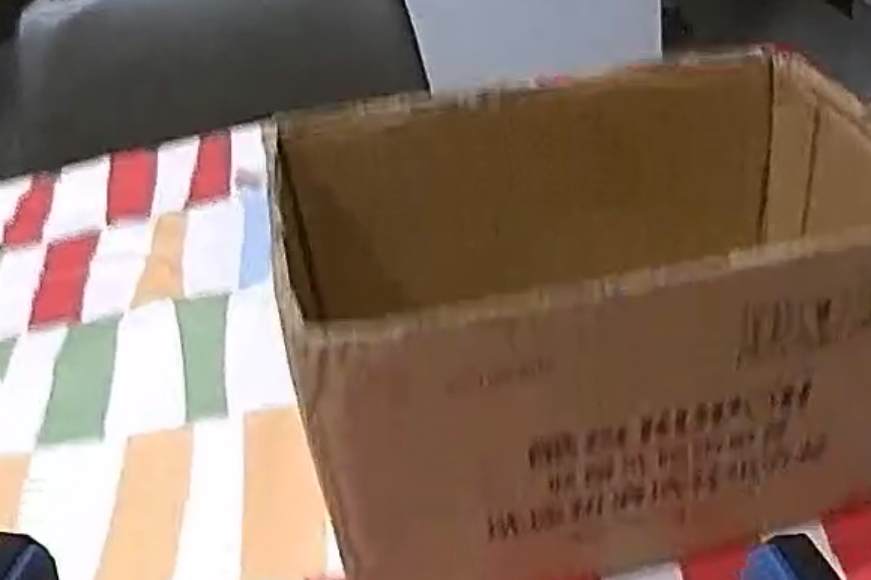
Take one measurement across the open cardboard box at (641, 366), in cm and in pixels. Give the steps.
Real size ≈ 20.3 cm
Edge pixels: (597, 72), (670, 560)
Apparent size = sqrt((670 - 597)^2 + (560 - 72)^2) = 493 px
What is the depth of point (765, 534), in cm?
35.2
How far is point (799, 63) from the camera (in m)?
0.37
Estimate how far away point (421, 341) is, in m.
0.26
